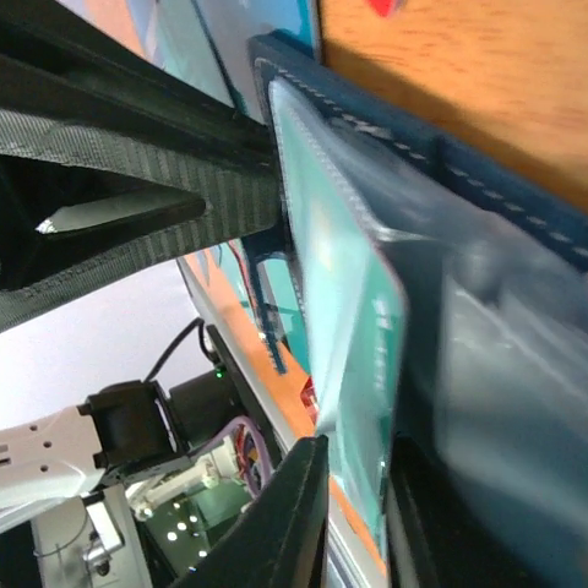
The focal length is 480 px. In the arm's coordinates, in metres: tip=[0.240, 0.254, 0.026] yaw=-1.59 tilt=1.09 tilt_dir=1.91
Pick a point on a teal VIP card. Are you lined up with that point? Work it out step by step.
Teal VIP card: at (352, 293)
Where the gripper would land if lowered vertically: (356, 461)
Error right in the picture ≈ -0.007 m
Error up in the picture ≈ 0.040 m
Picture right, in the arm's axes = (cos(yaw), sin(yaw)) = (cos(-1.59), sin(-1.59)) = (-0.019, -1.000)
Picture up, in the arm's axes = (-sin(yaw), cos(yaw)) = (1.000, -0.019)
Move = error right × picture right + error up × picture up = -0.007 × (-0.019, -1.000) + 0.040 × (1.000, -0.019) = (0.040, 0.006) m
Target = tip + move = (0.240, 0.254) + (0.040, 0.006) = (0.280, 0.260) m
Length of the move = √(0.040² + 0.006²) = 0.040 m
Lined up (within 0.02 m)? 0.040 ≥ 0.02, so no
